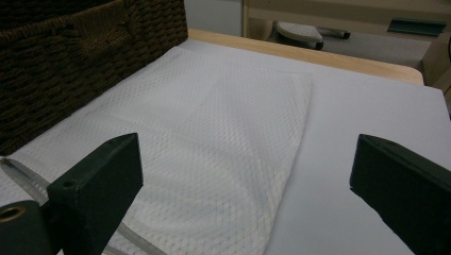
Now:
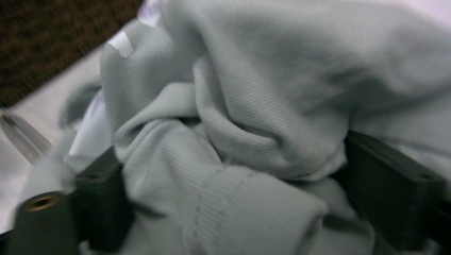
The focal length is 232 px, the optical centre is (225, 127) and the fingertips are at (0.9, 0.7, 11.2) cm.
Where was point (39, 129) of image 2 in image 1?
[31, 167]
